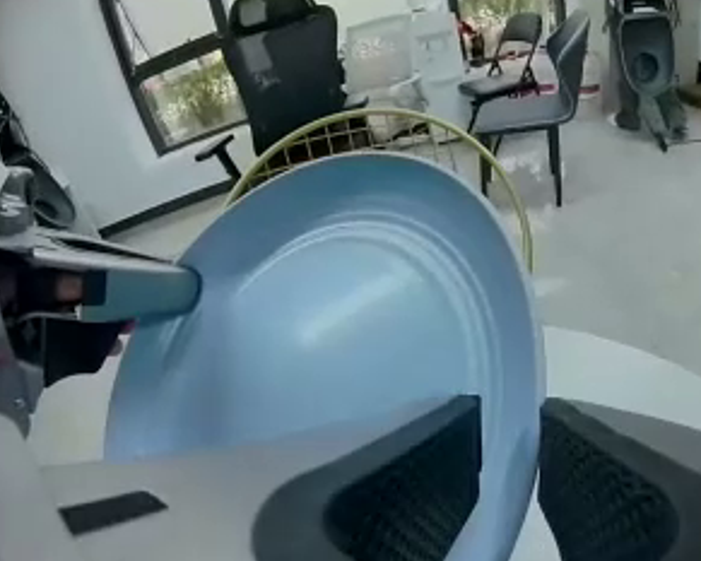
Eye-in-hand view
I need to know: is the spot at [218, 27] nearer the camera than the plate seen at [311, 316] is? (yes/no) No
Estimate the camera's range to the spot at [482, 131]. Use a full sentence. The spot at [482, 131] lies at roughly 122.9 centimeters from the camera.
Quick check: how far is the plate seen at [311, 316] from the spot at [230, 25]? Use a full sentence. A string stretched from the plate seen at [311, 316] to the spot at [230, 25] would measure 161.6 centimeters.
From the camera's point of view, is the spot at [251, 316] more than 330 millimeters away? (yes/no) No
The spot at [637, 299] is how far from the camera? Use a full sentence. The spot at [637, 299] has a depth from the camera of 87.0 centimeters.
